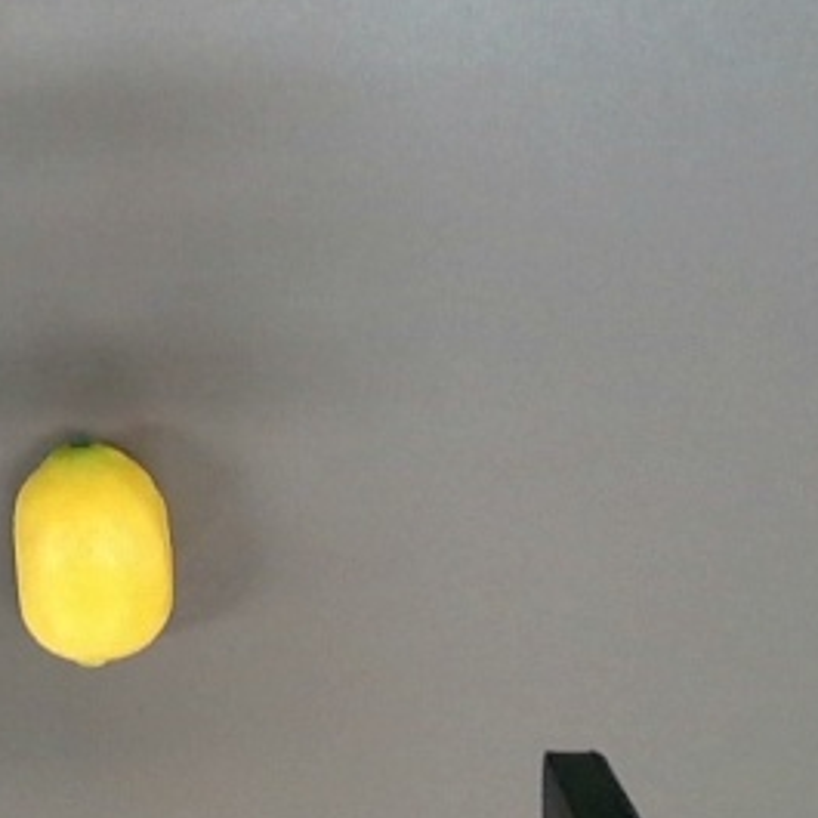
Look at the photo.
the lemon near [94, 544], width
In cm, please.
The lemon near [94, 544] is roughly 5.6 cm across.

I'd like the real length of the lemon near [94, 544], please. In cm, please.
End to end, the lemon near [94, 544] spans about 8.5 cm.

